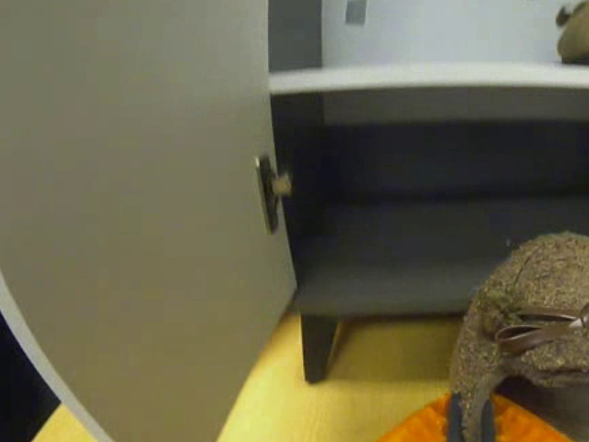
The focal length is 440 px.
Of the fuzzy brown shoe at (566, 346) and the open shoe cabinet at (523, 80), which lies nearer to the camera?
The fuzzy brown shoe.
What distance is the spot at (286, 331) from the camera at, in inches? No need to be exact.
20 inches.
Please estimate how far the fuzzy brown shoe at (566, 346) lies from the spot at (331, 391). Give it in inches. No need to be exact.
12 inches.
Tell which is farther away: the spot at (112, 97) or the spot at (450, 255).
The spot at (450, 255).
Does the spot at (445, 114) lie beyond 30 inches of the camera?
No.
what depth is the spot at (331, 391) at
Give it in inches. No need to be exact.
15 inches.
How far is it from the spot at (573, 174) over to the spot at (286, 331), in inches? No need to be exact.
18 inches.
